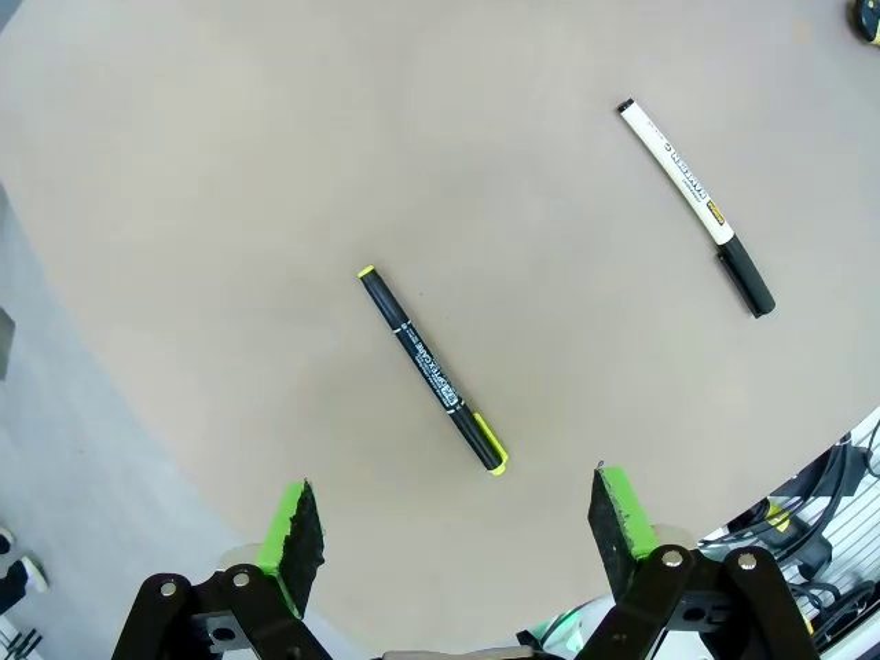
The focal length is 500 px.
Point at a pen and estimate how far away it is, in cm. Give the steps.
Position in the image: (431, 369)
Edges: (361, 270), (504, 471)
Size in the image = sqrt((504 - 361)**2 + (471 - 270)**2) = 247 px
True size ~ 13.4 cm
Depth = focal length * true size / size in the image = 500 * 13.4 / 247 = 27.1 cm
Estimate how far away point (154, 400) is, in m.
0.278
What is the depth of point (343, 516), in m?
0.298
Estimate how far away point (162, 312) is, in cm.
25.9
